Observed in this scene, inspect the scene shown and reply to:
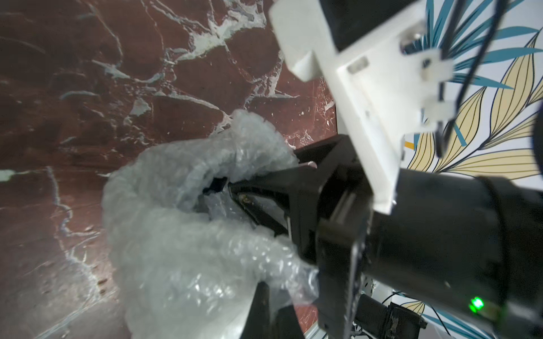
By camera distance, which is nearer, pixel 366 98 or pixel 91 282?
pixel 366 98

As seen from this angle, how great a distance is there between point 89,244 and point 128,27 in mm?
144

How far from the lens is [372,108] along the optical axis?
77 millimetres

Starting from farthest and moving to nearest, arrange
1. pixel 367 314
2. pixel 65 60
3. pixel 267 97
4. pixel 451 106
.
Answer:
pixel 367 314 > pixel 267 97 > pixel 65 60 > pixel 451 106

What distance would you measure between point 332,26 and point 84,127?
15.6cm

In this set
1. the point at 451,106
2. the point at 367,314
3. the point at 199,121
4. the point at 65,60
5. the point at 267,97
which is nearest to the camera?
the point at 451,106

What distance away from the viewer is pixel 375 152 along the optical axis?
7.0cm

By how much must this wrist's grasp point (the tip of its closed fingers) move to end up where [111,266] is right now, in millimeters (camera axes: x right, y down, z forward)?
(-118, 17, 44)

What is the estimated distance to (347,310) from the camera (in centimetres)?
7.4

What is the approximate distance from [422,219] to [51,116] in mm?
202

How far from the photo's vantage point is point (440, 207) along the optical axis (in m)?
0.08

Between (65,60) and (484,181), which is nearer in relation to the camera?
(484,181)

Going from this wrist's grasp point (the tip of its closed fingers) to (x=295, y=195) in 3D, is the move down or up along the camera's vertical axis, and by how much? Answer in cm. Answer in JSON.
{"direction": "up", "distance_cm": 3.9}

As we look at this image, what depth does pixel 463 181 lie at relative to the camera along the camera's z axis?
0.275ft

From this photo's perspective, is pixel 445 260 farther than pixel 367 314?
No

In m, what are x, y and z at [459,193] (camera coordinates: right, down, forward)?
(0.078, 0.010, 0.078)

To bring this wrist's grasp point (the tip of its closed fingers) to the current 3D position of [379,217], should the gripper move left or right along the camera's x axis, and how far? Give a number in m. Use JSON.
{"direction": "right", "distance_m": 0.048}

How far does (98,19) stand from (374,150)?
0.18 m

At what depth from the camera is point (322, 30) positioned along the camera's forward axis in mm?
65

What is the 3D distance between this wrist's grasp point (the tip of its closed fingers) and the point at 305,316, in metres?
0.30

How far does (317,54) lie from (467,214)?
0.08m

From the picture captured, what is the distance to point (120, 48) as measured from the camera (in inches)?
5.17

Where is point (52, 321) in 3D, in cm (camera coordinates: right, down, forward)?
(-14.1, 9.3, 12.3)

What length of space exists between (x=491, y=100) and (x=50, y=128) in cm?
74.7

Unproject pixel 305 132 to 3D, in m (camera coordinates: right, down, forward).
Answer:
(0.050, -0.049, 0.273)

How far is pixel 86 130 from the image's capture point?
12.4 cm

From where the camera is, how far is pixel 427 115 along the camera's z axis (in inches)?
2.83
